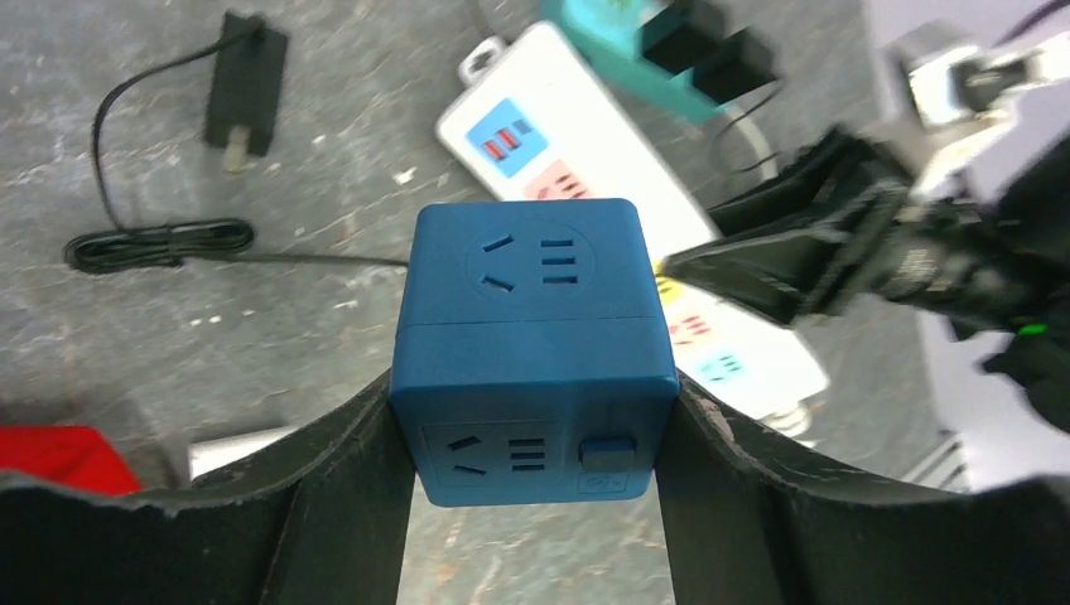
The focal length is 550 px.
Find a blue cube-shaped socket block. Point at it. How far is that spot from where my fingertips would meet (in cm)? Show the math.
Where the fingertips would meet: at (536, 372), depth ≈ 14.9 cm
Blue cube-shaped socket block: at (536, 387), depth ≈ 11.0 cm
Ahead = object depth − fingertip depth = 11.0 − 14.9 = -3.9 cm
Right of the fingertips ≈ 0.1 cm
Down from the fingertips ≈ -0.2 cm
Total distance = √(ahead² + right² + down²) = √((-3.9)² + 0.1² + (-0.2)²) = 3.9 cm
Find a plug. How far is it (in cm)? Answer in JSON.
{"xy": [250, 62], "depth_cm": 22.7}
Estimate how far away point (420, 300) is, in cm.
12.1
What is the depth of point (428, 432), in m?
0.12
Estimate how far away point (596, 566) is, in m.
0.35
